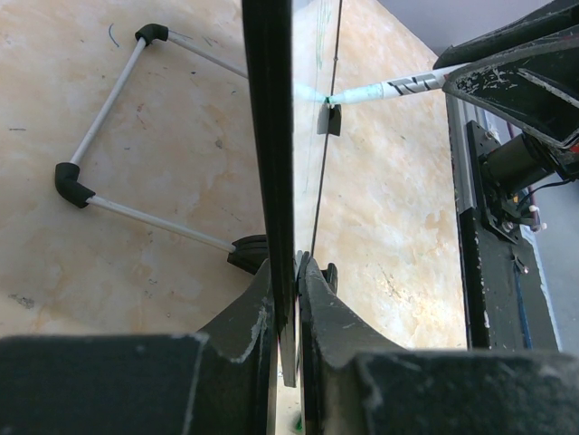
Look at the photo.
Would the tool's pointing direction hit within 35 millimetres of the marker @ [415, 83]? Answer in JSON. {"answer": false}
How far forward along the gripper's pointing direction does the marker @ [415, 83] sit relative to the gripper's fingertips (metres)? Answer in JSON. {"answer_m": 0.108}
